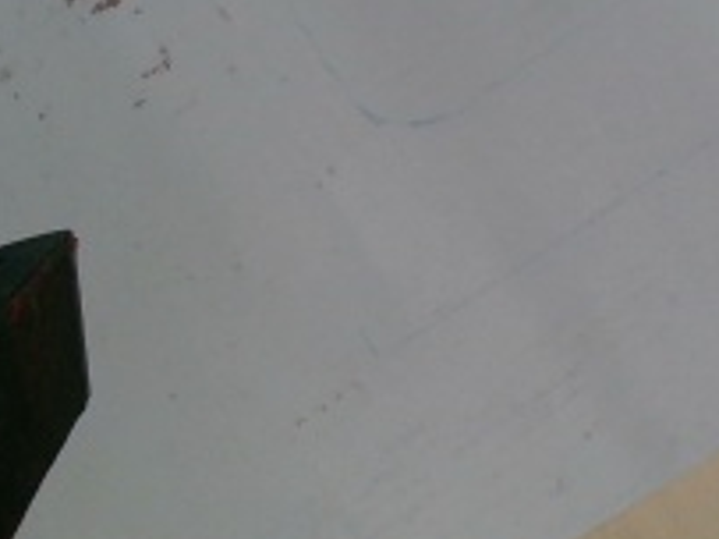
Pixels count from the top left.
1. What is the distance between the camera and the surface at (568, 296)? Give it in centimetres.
Somewhere near 31.8 centimetres.
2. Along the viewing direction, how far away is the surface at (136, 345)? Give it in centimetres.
It's 31.8 centimetres away.
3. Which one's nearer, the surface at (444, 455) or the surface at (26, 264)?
Looks like the surface at (26, 264).
